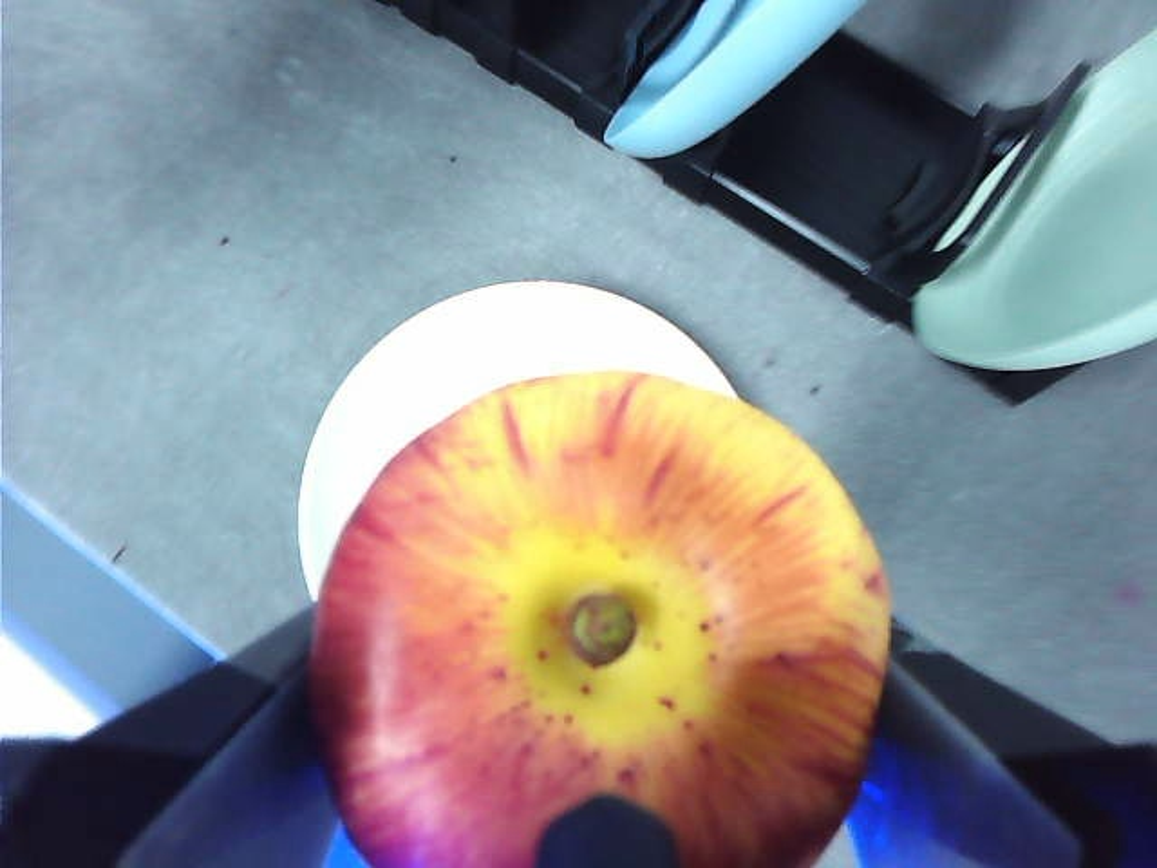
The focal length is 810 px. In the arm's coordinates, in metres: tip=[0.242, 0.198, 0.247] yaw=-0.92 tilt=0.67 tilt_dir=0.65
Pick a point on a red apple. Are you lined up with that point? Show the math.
Red apple: at (601, 624)
Going straight down, the gripper lands at: (592, 589)
Error right in the picture ≈ 0.000 m
Error up in the picture ≈ -0.009 m
Picture right, in the arm's axes = (cos(yaw), sin(yaw)) = (cos(-0.92), sin(-0.92)) = (0.606, -0.796)
Picture up, in the arm's axes = (-sin(yaw), cos(yaw)) = (0.796, 0.606)
Move = error right × picture right + error up × picture up = 0.000 × (0.606, -0.796) + (-0.009) × (0.796, 0.606) = (-0.007, -0.005) m
New position = tip + move = (0.242, 0.198) + (-0.007, -0.005) = (0.235, 0.193) m
Length of the move = √((-0.007)² + (-0.005)²) = 0.009 m
Lined up (within 0.02 m)? 0.009 < 0.02, so yes
